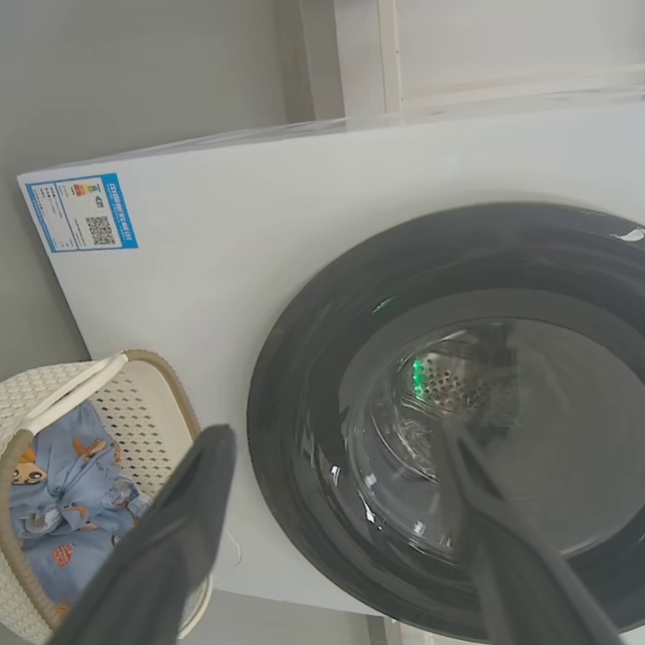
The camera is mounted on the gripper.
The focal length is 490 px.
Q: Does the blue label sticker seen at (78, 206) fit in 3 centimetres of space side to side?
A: No
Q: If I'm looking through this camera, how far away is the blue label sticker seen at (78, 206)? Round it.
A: 18 inches
